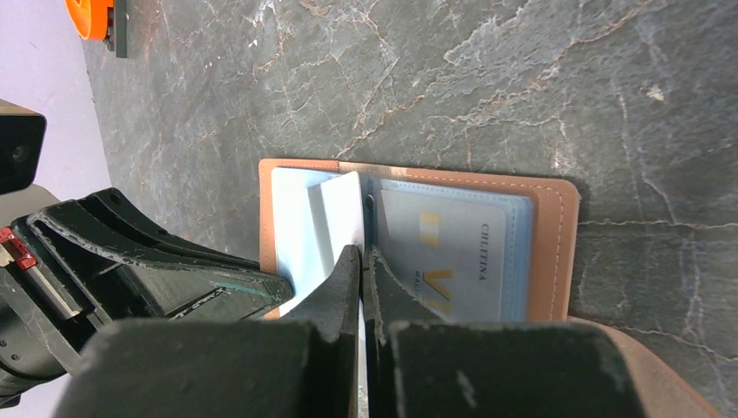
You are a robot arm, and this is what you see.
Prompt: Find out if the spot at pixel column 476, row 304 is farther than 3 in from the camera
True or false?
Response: True.

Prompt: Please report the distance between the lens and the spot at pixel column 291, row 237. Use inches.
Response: About 7.9 in.

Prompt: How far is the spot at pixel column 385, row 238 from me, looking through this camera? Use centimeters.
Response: About 15.8 cm.

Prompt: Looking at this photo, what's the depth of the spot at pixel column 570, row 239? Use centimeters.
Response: About 10.8 cm.

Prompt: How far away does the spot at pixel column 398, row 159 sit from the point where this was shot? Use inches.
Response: About 5.9 in.

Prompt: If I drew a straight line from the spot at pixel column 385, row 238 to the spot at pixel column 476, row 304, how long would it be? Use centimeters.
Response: About 4.5 cm.

